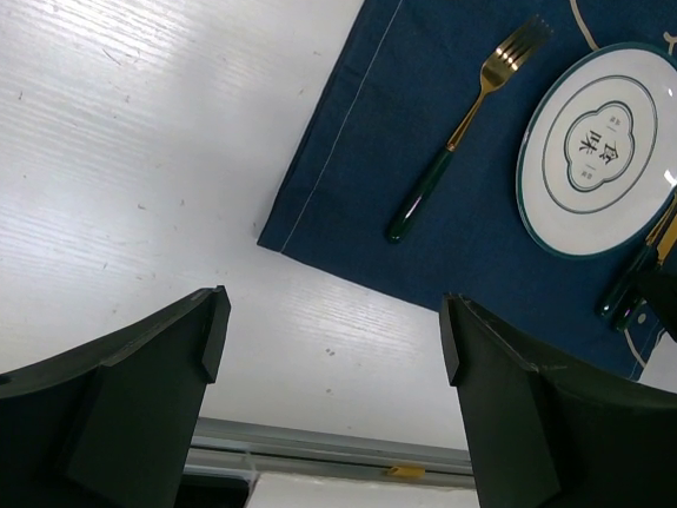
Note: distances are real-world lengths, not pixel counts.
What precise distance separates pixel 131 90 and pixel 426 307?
0.904 ft

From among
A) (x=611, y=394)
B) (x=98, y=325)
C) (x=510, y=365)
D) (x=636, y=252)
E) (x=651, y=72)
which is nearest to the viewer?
(x=611, y=394)

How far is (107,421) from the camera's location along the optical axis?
8.5cm

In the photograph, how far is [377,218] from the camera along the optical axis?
0.36m

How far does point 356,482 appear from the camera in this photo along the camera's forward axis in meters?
0.45

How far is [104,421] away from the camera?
84 mm

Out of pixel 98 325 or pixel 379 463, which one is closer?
pixel 98 325

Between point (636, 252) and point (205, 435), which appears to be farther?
point (636, 252)

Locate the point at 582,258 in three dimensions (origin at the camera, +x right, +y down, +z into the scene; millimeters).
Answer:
(222, 4, 413)

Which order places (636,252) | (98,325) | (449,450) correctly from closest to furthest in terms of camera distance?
(98,325), (636,252), (449,450)

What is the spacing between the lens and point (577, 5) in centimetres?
33.7

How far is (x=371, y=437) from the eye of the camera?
0.45m

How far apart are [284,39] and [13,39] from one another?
0.498 ft

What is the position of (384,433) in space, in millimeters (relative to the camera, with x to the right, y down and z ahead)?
(45, 174, 449)

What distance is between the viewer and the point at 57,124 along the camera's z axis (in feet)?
0.92

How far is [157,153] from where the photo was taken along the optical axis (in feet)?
0.98

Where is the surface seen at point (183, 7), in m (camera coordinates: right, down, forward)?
(-0.092, -0.146, 0.274)

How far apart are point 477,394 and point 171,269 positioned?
26.7 centimetres

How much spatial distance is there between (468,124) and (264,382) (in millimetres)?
264

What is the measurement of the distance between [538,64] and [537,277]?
0.610 feet

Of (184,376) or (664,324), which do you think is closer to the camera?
(184,376)

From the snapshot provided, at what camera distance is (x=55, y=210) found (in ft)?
0.97

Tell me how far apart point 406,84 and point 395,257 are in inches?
5.20
